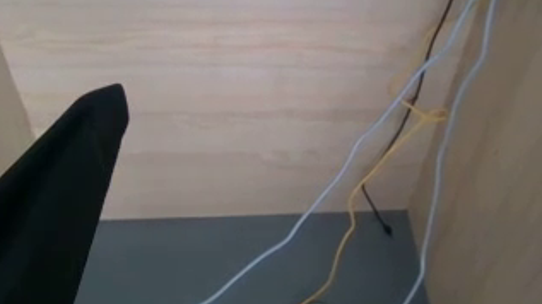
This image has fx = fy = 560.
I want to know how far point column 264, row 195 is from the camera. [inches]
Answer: Depth: 45.3in.
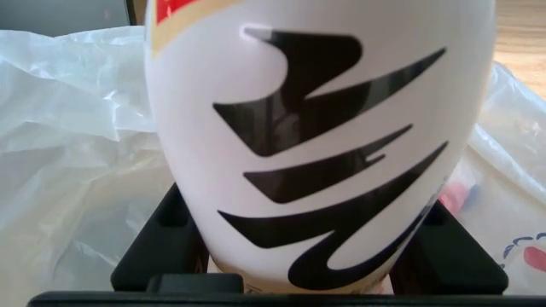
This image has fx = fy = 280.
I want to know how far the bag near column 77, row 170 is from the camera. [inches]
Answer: Depth: 4.5in.
